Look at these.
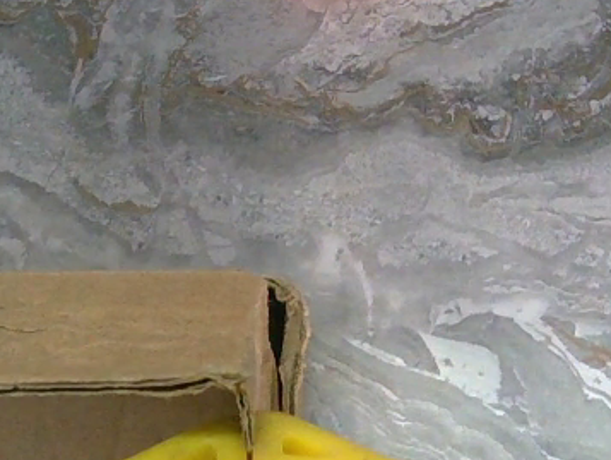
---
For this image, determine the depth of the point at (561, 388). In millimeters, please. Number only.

275

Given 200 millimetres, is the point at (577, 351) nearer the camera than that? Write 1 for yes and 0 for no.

0

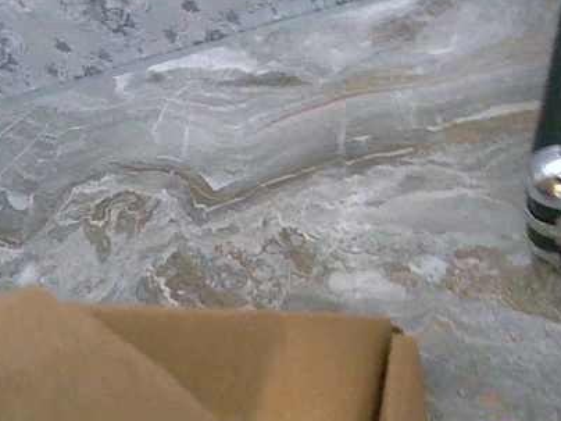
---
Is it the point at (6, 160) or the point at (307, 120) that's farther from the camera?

point at (6, 160)

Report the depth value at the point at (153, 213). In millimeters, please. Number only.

332

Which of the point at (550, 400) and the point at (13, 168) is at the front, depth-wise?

point at (550, 400)

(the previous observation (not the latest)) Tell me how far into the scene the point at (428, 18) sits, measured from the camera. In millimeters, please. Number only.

296

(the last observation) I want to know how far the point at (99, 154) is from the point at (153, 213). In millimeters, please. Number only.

80

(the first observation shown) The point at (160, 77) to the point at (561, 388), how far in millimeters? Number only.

212

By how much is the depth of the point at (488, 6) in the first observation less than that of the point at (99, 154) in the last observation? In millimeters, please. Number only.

85

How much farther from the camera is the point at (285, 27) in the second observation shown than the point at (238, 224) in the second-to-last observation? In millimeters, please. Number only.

93

